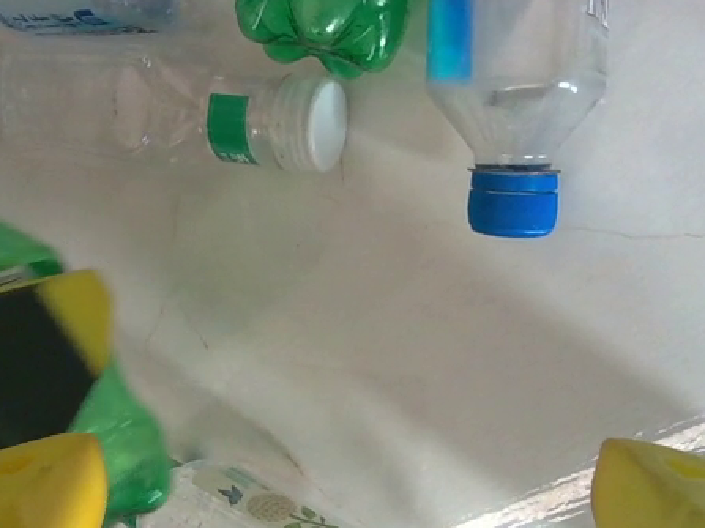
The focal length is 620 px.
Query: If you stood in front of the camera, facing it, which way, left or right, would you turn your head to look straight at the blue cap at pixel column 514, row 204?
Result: left
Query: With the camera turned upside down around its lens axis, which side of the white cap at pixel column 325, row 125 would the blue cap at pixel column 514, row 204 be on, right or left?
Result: left
